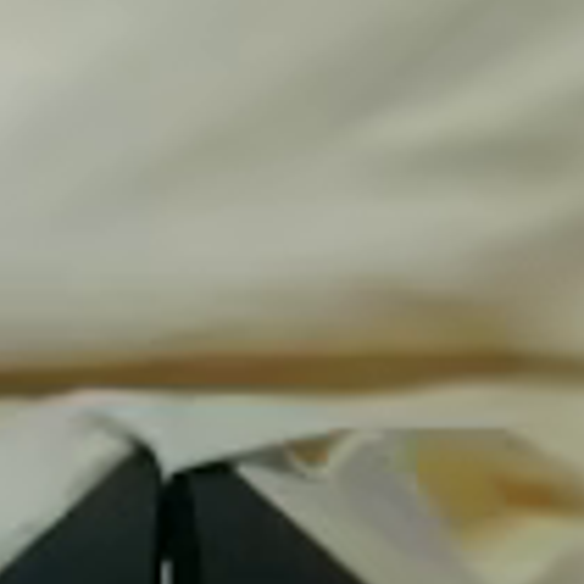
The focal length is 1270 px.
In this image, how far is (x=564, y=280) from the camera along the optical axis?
0.270 m

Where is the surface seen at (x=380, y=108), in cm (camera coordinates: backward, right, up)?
(-29.2, 2.0, 4.2)

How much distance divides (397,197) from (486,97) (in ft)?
0.098

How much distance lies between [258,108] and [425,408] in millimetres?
84

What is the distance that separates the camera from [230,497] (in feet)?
0.559

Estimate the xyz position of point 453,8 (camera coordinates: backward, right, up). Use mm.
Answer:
(-281, 35, 62)

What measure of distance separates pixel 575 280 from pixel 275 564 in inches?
5.44

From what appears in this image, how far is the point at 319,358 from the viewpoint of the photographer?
0.307m

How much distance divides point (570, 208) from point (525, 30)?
0.128 ft

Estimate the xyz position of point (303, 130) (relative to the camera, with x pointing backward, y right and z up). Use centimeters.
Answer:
(-30.5, 0.3, 3.9)

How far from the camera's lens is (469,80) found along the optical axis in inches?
10.98

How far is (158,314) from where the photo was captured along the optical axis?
0.332 m

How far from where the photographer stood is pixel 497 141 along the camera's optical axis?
0.274 m

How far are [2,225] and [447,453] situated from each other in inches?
6.02

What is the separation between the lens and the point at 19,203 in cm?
36.1

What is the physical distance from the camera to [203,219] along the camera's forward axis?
32.2cm

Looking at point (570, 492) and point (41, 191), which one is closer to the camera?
point (570, 492)

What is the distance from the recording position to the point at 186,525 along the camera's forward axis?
167mm

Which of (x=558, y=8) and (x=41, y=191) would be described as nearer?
(x=558, y=8)
